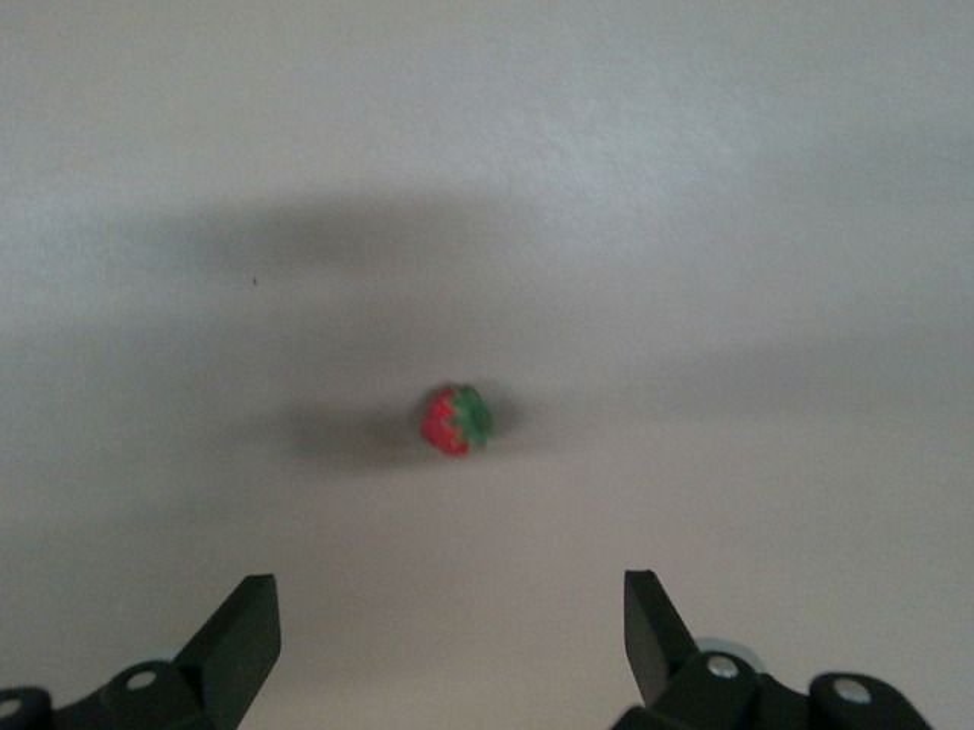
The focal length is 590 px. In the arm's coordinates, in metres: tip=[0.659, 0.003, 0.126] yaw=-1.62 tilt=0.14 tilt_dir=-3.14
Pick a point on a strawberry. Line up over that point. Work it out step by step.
Strawberry: at (458, 422)
Spot straight below the gripper: (462, 436)
Offset right in the picture ≈ -0.002 m
Offset up in the picture ≈ 0.007 m
Picture right, in the arm's axes = (cos(yaw), sin(yaw)) = (cos(-1.62), sin(-1.62)) = (-0.049, -0.999)
Picture up, in the arm's axes = (-sin(yaw), cos(yaw)) = (0.999, -0.049)
Move = offset right × picture right + offset up × picture up = -0.002 × (-0.049, -0.999) + 0.007 × (0.999, -0.049) = (0.007, 0.002) m
New position = tip + move = (0.659, 0.003) + (0.007, 0.002) = (0.666, 0.005) m
Distance to move = √(0.007² + 0.002²) = 0.007 m
Lined up to begin with (within 0.02 m)? 0.007 < 0.02, so yes
